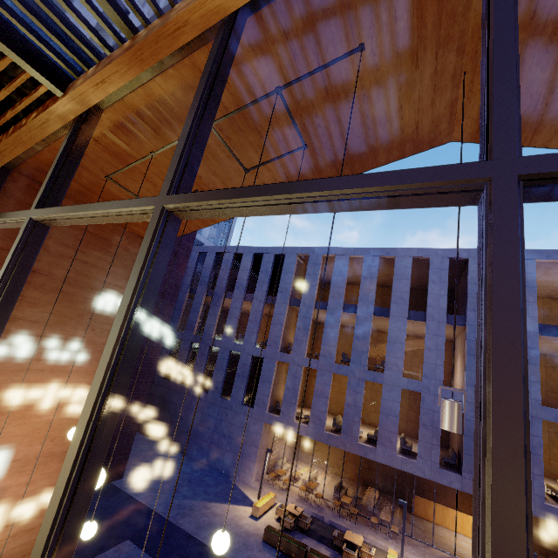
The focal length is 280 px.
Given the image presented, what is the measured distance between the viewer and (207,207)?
1.87m

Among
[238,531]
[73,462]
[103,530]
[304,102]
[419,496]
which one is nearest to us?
[73,462]

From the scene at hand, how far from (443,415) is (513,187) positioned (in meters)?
2.05

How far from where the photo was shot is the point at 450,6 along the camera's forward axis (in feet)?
9.21

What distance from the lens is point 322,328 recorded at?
25938 mm

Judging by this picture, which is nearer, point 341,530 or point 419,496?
point 341,530

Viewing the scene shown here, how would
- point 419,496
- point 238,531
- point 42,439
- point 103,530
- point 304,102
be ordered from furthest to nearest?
1. point 419,496
2. point 238,531
3. point 103,530
4. point 42,439
5. point 304,102

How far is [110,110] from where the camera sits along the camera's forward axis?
3.56 m

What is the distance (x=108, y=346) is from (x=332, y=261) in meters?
20.4

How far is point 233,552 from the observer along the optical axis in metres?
11.6

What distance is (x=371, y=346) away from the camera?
77.5 ft

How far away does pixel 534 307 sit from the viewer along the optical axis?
47.3 feet

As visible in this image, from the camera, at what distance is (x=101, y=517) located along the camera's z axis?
12.0 metres

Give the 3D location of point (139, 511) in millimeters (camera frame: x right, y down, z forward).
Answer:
(-6421, 10729, 12883)

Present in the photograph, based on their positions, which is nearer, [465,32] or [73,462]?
[73,462]

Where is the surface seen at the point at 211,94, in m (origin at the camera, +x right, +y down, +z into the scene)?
(-0.57, -1.55, 2.35)

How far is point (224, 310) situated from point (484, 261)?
3249 cm

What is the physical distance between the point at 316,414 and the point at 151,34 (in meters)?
18.4

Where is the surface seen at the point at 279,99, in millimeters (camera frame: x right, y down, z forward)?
(6, -2299, 3580)

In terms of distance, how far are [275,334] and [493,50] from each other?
1946 cm

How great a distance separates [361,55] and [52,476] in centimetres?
809

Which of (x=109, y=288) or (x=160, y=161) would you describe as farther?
(x=109, y=288)

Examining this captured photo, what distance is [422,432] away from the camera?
14.7m
